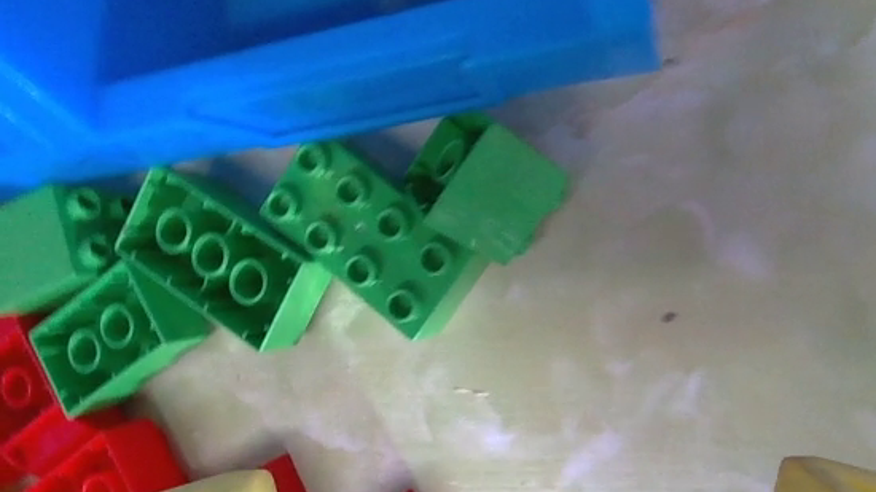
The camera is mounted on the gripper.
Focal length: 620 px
Answer: to be horizontally centred in the photo, the blue tray at (171, 34) moves right.
In this photo, the way the green cube-shaped brick at (58, 230) must go, left or right, to reach the green lego at (335, 206) is right.
In image terms, the vertical direction the blue tray at (171, 34) must move to reach the green lego at (335, 206) is down.
Looking at the image, the blue tray at (171, 34) is positioned relative to the green cube-shaped brick at (58, 230) in this vertical direction: up.
